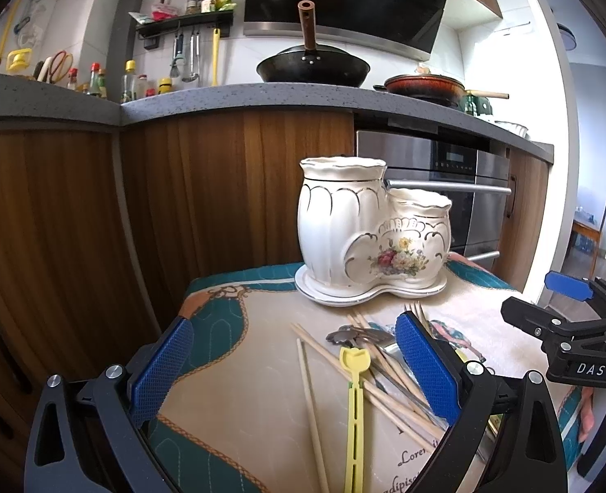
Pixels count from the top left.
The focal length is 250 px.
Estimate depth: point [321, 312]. Around 26.0 centimetres
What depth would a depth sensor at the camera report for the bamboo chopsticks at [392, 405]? Around 14.7 centimetres
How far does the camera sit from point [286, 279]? Around 31.6 centimetres
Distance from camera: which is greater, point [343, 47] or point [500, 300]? Point [343, 47]
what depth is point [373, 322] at Around 24.0 centimetres
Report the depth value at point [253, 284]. Around 30.0 centimetres
